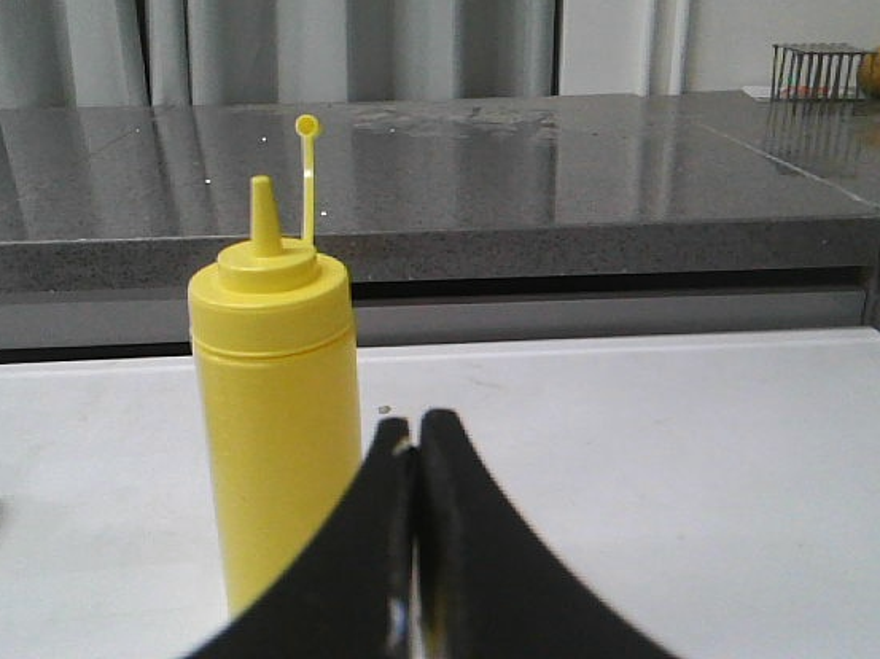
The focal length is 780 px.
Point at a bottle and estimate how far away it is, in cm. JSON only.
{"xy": [271, 315], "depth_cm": 28.1}
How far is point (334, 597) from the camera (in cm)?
6.9
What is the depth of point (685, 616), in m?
0.353
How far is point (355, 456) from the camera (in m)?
0.324
